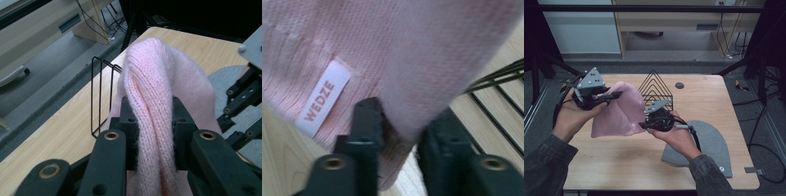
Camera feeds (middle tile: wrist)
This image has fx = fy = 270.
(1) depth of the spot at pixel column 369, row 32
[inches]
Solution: 4.0in
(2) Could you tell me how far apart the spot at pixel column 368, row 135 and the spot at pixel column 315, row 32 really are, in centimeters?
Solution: 7.3cm
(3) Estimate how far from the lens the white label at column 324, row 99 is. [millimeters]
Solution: 123mm
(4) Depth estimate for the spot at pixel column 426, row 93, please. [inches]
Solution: 3.4in
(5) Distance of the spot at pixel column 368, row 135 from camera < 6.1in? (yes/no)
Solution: yes
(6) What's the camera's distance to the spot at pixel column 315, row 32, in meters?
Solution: 0.129m
